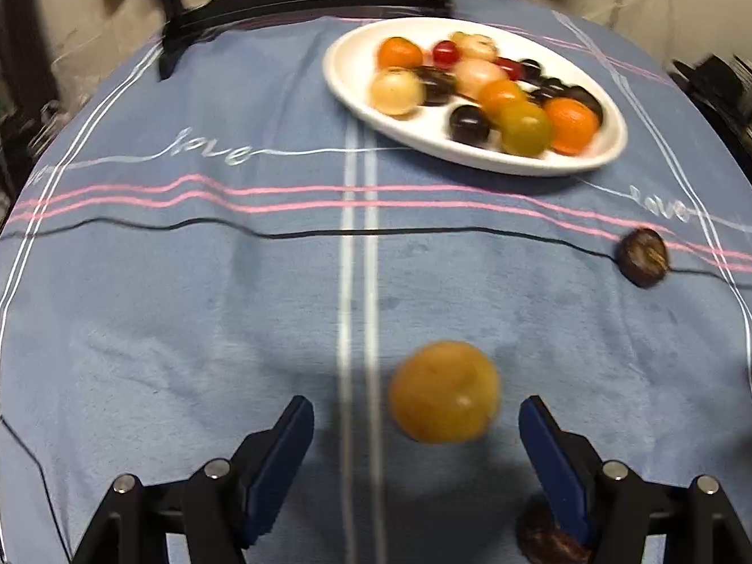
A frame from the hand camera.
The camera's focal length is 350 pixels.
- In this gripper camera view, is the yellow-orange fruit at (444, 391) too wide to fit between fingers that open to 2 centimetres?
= yep
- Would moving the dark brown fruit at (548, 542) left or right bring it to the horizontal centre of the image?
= left
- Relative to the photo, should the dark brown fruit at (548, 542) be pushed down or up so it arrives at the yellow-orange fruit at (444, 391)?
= up
